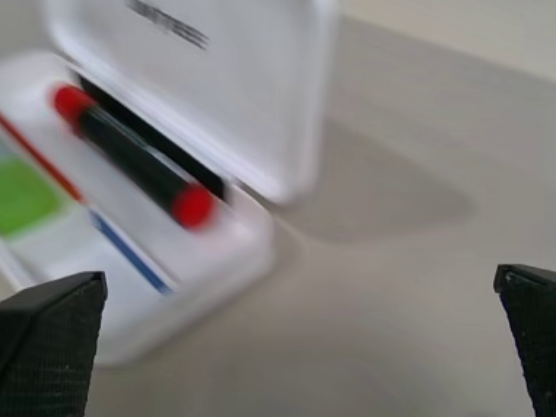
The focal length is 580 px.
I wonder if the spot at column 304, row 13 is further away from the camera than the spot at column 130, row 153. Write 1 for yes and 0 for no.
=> 0
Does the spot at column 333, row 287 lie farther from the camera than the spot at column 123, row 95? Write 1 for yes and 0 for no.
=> 0
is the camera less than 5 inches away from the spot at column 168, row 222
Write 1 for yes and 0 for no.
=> 0
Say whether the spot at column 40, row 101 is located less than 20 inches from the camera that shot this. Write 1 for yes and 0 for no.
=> 1
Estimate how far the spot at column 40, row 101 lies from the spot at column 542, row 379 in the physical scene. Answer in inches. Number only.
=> 11.3
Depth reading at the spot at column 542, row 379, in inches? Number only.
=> 3.5
